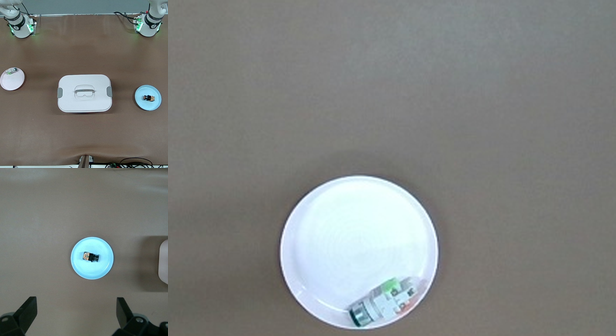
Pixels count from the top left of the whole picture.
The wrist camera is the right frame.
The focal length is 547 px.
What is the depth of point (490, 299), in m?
0.660
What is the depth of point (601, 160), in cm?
63.5
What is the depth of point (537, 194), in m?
0.641
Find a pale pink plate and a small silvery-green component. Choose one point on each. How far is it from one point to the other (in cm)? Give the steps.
Pale pink plate: pixel (342, 239), depth ≈ 65.0 cm
Small silvery-green component: pixel (387, 299), depth ≈ 63.0 cm
Offset in the image plane ≈ 8.6 cm
Depth offset = 65.0 - 63.0 = 2.0 cm
Total distance = √(offset in the image plane² + depth offset²) = √(8.6² + 2.0²) = 8.8 cm
